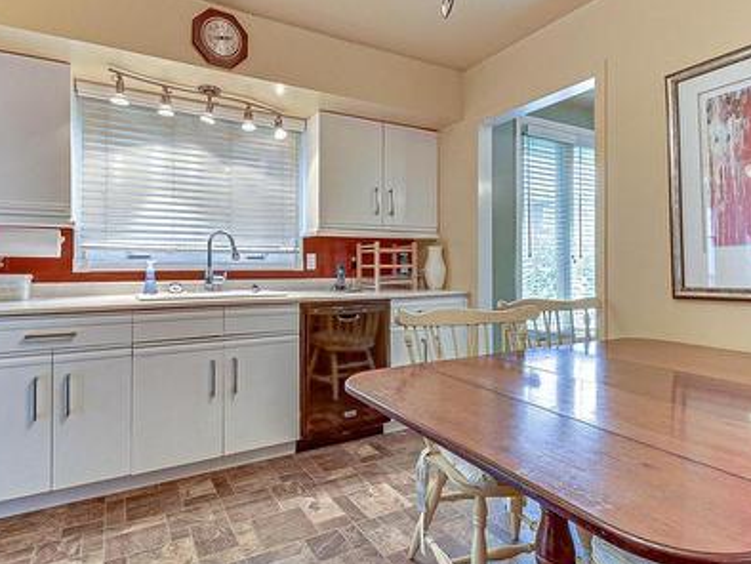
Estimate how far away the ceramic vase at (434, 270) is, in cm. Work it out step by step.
Edge pixels: (432, 244), (437, 290)
Actual size ≈ 35.2 cm
Size in pixels = √((437 − 432)² + (290 − 244)²) = 46 px
Focal length ≈ 440 px
Depth = focal length × actual size ÷ size in pixels = 440 × 35.2 ÷ 46 = 336.7 cm
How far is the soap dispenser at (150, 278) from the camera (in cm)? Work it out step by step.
Edge pixels: (150, 258), (147, 294)
Actual size ≈ 21.2 cm
Size in pixels = √((150 − 147)² + (294 − 258)²) = 36 px
Depth = focal length × actual size ÷ size in pixels = 440 × 21.2 ÷ 36 = 259.1 cm
